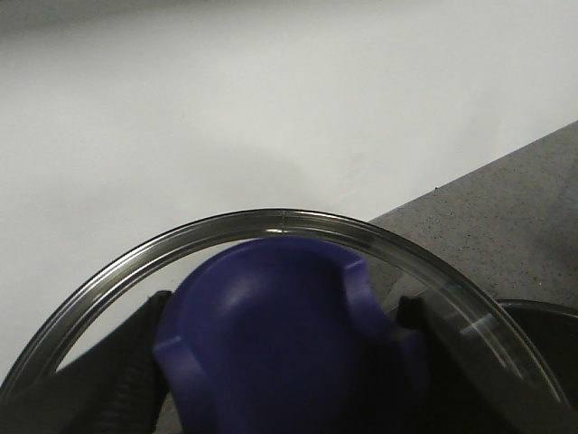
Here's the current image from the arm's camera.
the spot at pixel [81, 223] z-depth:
300 mm
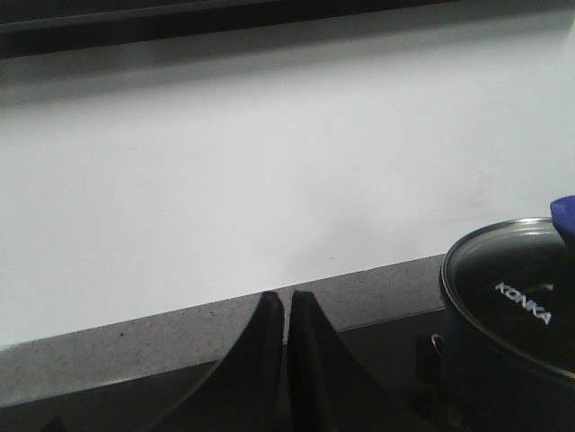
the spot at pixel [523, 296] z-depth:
252 mm
